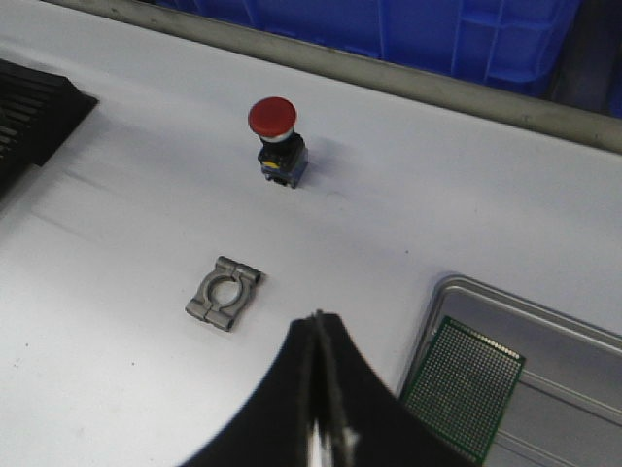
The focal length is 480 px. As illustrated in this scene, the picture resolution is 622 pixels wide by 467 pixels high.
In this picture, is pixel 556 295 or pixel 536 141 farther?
pixel 536 141

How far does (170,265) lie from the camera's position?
40.6 centimetres

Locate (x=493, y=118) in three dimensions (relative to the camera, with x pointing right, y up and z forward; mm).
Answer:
(168, 94, 437)

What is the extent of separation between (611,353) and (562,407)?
2.09 inches

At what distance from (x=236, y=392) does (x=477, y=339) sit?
0.178 metres

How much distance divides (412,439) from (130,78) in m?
0.537

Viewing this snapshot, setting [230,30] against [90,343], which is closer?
[90,343]

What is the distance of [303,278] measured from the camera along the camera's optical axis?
387 mm

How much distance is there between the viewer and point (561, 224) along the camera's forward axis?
384 mm

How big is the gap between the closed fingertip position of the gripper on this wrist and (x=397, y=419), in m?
0.046

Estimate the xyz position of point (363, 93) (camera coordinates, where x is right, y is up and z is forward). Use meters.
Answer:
(0.055, 0.127, 0.475)

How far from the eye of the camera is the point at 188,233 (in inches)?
16.55

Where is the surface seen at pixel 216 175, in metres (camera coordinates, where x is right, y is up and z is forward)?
(-0.086, 0.044, 0.448)

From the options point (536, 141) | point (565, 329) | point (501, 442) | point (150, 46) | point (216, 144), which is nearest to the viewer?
point (501, 442)

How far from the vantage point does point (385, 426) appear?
0.070 meters

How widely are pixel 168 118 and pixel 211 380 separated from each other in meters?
0.271

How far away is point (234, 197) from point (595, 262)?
0.297m

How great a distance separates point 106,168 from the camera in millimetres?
466

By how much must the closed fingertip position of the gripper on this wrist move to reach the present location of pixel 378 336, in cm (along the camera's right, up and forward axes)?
(4.9, -5.3, 24.1)

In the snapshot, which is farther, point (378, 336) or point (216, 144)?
point (216, 144)

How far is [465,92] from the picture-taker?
16.80 inches

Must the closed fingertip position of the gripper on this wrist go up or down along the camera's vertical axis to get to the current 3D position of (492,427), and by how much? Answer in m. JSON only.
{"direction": "down", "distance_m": 0.102}

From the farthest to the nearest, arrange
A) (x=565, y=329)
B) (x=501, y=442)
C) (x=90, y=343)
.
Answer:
(x=90, y=343) > (x=565, y=329) > (x=501, y=442)

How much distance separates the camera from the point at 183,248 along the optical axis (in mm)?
413

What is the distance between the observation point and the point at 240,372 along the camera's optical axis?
356mm

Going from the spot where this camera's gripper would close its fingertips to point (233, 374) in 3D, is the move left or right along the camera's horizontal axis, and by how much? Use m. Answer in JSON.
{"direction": "left", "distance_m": 0.058}

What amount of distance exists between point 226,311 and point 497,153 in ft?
0.879
